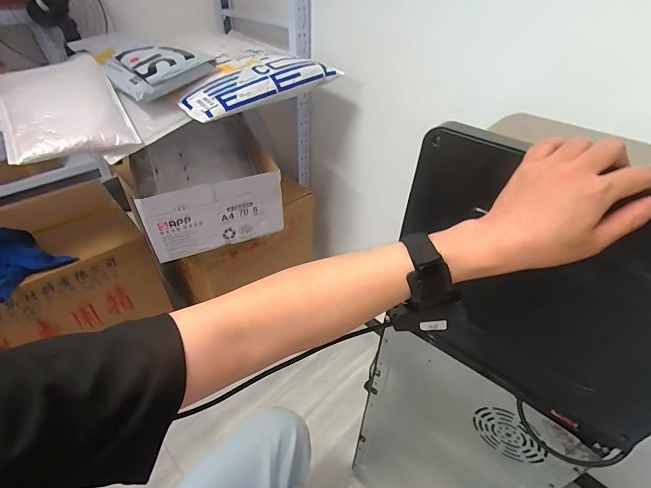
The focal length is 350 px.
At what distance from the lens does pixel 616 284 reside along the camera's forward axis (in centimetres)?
35.4

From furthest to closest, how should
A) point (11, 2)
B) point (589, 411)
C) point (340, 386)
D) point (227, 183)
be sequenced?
point (11, 2), point (340, 386), point (227, 183), point (589, 411)

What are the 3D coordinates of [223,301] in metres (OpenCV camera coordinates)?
(-0.089, 0.050, 0.305)

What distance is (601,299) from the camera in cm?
36.9

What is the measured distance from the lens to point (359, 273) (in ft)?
0.963

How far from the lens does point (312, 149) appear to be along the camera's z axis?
116.0 cm

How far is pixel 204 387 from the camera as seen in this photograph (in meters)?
0.283

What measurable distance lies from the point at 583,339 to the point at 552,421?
13.7cm

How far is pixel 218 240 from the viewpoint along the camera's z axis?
0.855 meters

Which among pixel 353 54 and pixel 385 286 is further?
pixel 353 54

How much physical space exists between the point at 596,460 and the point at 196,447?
980 millimetres

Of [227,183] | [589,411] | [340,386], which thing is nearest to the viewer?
[589,411]

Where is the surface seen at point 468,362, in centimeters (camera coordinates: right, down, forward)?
(19.9, 16.5, 48.5)

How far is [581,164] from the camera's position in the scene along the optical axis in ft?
0.890

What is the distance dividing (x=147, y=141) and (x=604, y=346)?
79.0 centimetres

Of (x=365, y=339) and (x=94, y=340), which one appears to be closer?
(x=94, y=340)

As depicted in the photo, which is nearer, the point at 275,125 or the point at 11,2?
the point at 275,125

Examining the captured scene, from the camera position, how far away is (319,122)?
3.554ft

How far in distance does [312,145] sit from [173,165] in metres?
0.464

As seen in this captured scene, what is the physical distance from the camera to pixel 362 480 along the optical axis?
98.9cm

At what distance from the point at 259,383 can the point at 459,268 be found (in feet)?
3.372

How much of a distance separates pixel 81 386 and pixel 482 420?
1.768 feet

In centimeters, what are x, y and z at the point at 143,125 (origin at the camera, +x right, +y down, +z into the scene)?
(-38.0, -24.6, 72.8)
